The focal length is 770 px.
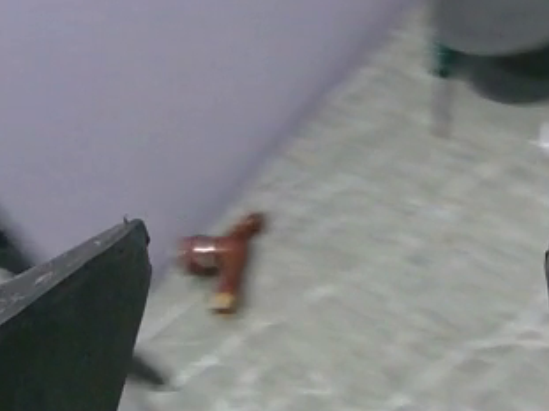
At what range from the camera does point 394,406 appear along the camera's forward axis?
54.9 cm

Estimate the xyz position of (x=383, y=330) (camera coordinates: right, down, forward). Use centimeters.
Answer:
(8.6, 9.6, 59.3)

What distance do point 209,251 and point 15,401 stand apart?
2.080ft

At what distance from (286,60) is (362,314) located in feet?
1.010

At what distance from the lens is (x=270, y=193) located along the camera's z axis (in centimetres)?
77.8

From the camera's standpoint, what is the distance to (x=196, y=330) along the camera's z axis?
725mm

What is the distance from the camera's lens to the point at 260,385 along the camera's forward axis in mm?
639

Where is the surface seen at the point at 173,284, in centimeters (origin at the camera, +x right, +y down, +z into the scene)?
(-9.6, 7.7, 78.6)

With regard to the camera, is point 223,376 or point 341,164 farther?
point 341,164

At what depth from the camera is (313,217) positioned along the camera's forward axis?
0.719 metres

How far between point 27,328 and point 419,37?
0.726m

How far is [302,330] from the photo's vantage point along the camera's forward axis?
0.644 m

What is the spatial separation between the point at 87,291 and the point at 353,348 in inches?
19.50

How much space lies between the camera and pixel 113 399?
0.454 feet

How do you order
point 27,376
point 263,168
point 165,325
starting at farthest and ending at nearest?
1. point 263,168
2. point 165,325
3. point 27,376

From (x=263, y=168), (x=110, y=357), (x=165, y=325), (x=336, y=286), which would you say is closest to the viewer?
(x=110, y=357)

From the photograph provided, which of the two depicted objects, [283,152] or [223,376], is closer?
[223,376]

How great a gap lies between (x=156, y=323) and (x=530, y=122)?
0.402m

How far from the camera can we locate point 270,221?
29.64 inches

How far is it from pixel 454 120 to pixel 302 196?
165mm

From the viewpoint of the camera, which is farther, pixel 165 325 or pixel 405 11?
pixel 405 11

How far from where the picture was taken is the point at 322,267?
673 millimetres

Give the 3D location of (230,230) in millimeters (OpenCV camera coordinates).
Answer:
(-41, 24, 787)
